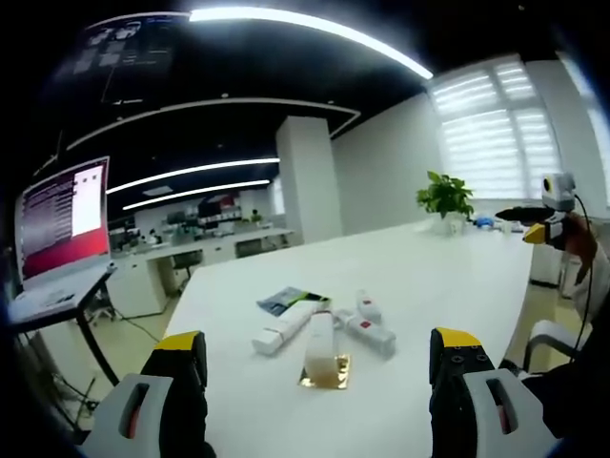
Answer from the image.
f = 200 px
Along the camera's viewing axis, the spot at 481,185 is 171.3 centimeters out.
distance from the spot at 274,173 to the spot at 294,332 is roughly 575.7 centimeters
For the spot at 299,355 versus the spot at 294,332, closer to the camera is the spot at 299,355.
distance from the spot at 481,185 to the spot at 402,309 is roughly 239.0 centimeters
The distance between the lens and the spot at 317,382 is 21.6 centimeters.
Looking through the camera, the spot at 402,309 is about 36.0 centimeters away.
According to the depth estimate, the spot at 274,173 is 556.4 centimeters from the camera.
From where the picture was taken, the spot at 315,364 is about 21.6 centimeters away.
